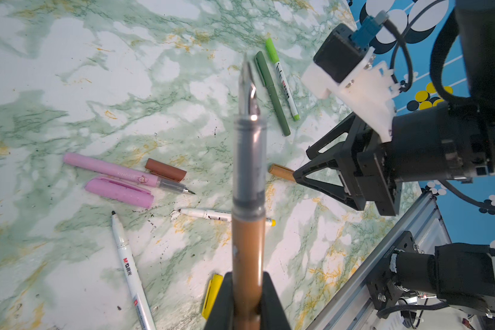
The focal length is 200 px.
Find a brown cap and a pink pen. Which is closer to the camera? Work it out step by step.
Brown cap: at (162, 170), depth ≈ 21.6 cm
Pink pen: at (76, 160), depth ≈ 18.1 cm
Depths: 18.1 < 21.6
Answer: pink pen
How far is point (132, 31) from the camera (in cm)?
24.2
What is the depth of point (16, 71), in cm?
18.1
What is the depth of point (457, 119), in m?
0.148
